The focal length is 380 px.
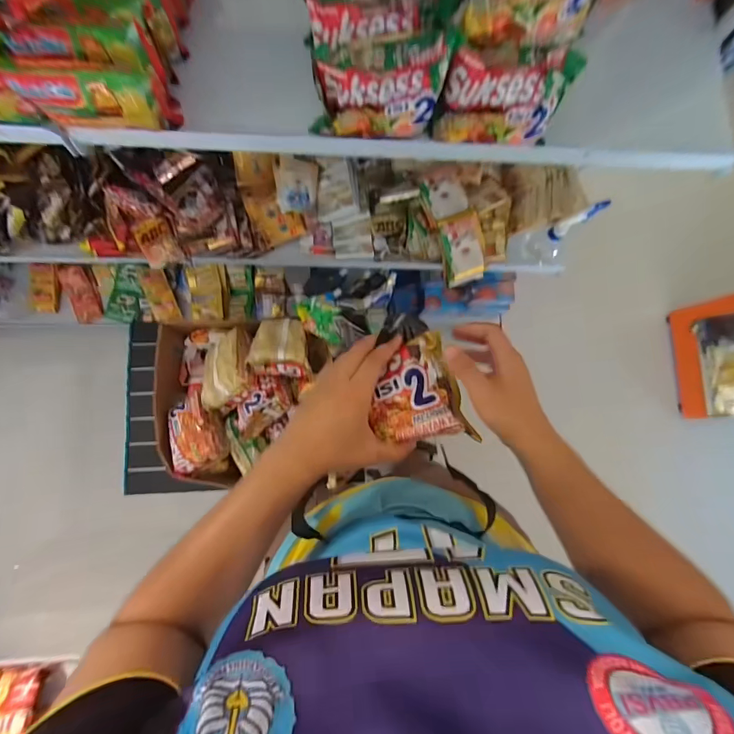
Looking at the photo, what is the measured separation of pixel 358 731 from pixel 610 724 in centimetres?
11.1

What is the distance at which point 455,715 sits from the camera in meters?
0.176

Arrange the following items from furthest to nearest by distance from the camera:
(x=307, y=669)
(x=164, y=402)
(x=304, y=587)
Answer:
(x=164, y=402) → (x=304, y=587) → (x=307, y=669)

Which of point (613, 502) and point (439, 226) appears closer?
point (613, 502)

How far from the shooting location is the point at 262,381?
674mm

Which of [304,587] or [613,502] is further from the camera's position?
[613,502]

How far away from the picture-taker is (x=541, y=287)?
3.714ft

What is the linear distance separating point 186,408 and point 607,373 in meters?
1.105

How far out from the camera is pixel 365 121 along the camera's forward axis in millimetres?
455

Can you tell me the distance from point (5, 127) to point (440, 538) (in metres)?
0.676

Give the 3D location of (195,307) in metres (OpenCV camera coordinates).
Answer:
(-0.528, -0.183, 1.183)

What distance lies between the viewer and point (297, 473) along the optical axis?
1.121 feet

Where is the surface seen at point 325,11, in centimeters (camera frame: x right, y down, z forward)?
(-4.4, -37.5, 40.6)

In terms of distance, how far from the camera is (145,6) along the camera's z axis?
1.340 ft

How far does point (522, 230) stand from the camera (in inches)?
34.57

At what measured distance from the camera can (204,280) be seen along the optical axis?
1162 millimetres

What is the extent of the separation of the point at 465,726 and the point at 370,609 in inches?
2.66

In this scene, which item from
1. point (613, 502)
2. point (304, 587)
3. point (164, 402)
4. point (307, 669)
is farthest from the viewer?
point (164, 402)

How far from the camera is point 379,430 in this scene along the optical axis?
14.65 inches

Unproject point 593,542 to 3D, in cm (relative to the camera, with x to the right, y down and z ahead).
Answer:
(20.1, 15.5, 34.0)

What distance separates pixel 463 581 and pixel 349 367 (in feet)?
0.637

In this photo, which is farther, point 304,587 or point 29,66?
point 29,66

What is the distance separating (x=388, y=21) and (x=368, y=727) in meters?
0.581
